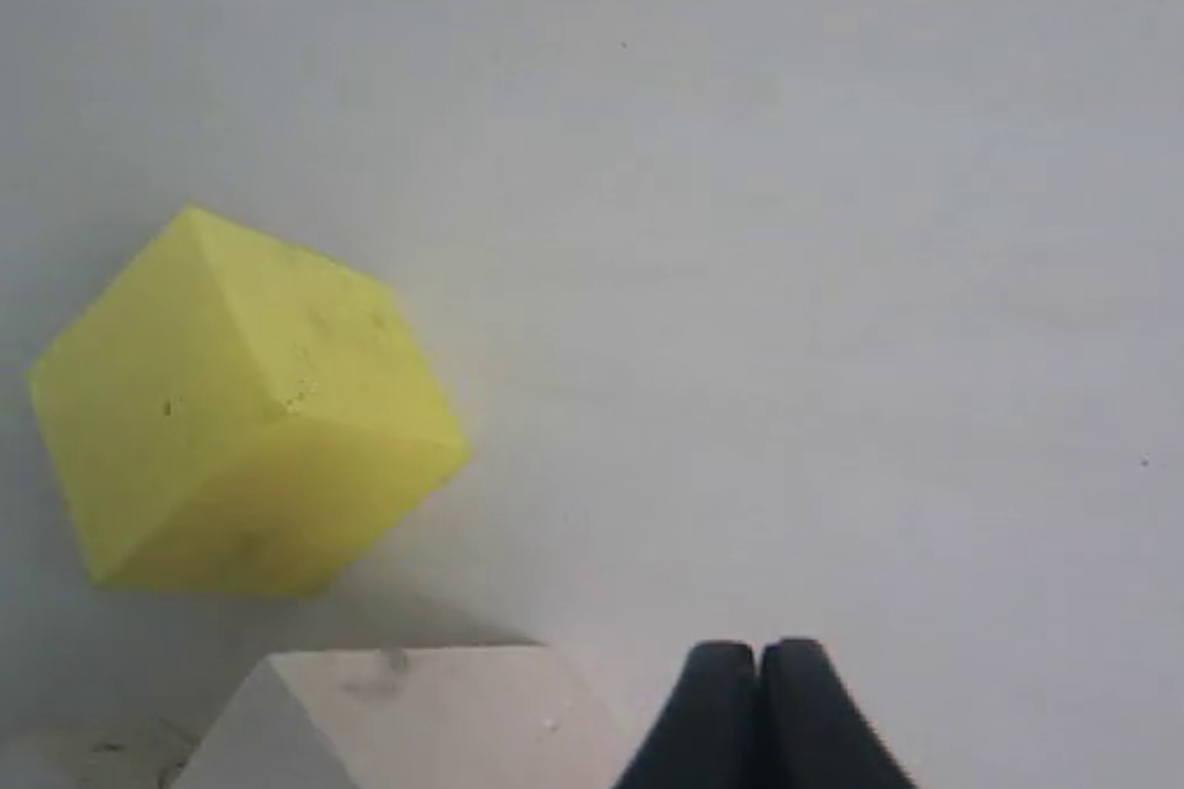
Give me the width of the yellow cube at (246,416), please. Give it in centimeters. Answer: 9.0 centimeters
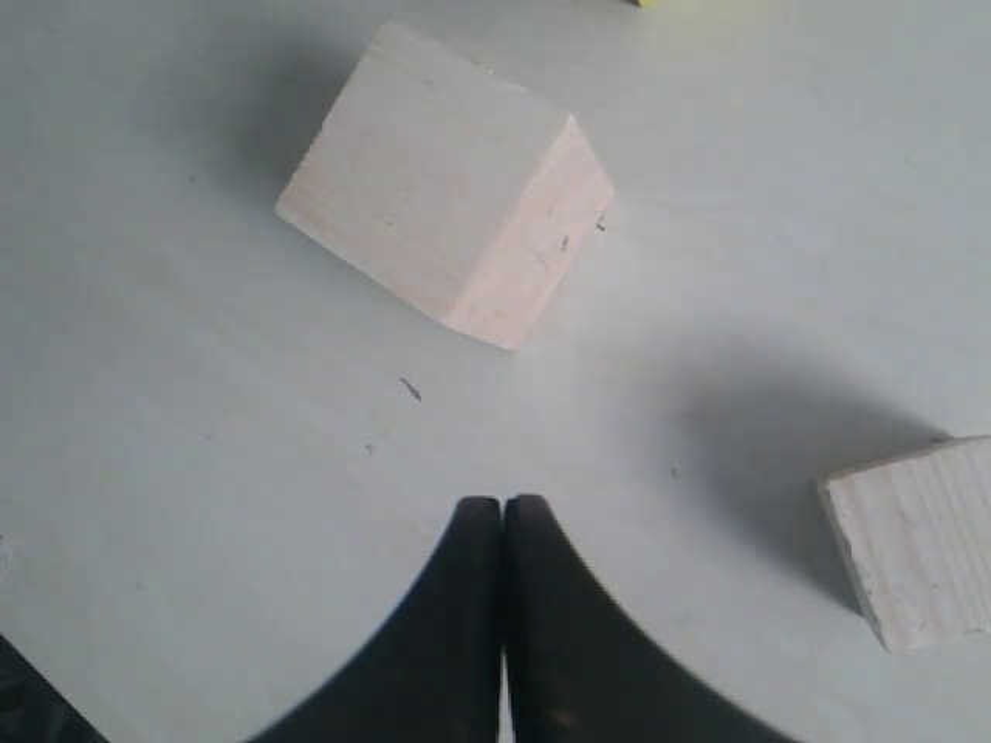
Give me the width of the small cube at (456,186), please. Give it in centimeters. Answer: 10.8 centimeters
